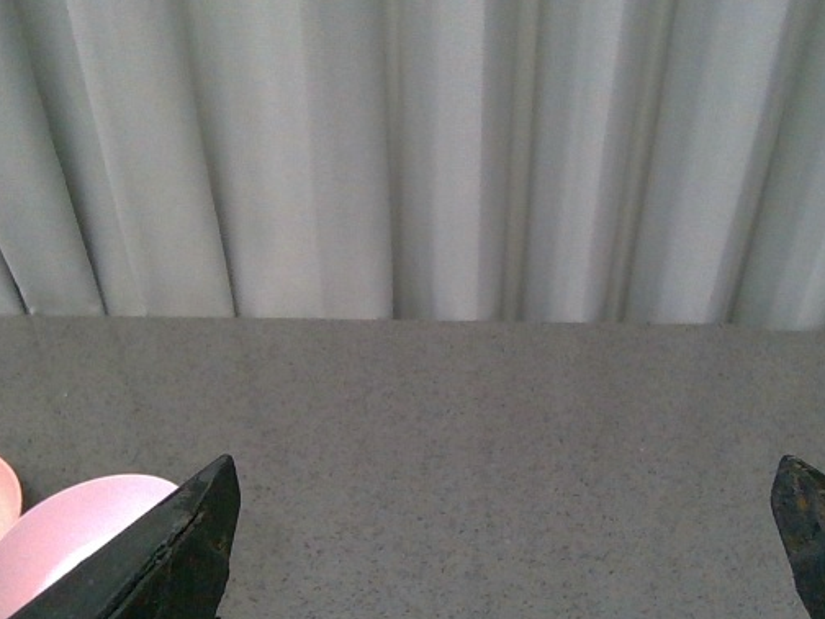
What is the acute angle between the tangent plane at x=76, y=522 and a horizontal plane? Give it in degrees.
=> 61°
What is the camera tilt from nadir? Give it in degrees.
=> 61°
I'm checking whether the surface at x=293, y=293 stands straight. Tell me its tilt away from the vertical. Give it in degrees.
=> 3°
